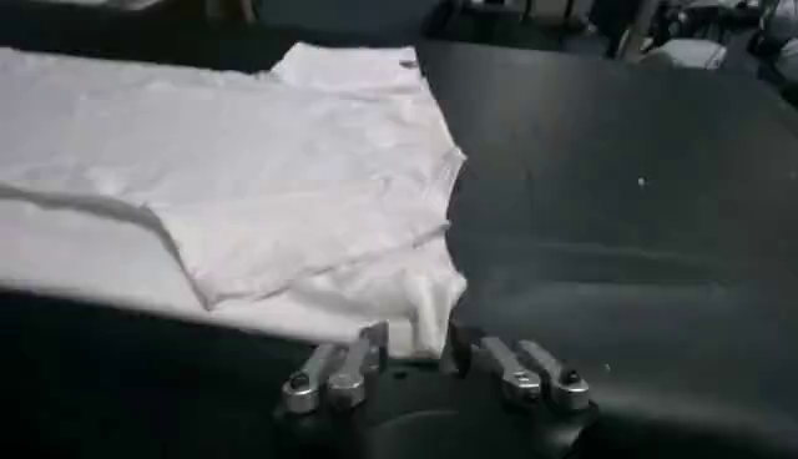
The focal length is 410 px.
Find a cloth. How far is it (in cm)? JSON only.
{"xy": [287, 171], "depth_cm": 36.0}
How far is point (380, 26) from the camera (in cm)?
328.4
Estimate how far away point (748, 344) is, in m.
0.27
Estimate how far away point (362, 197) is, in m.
0.33
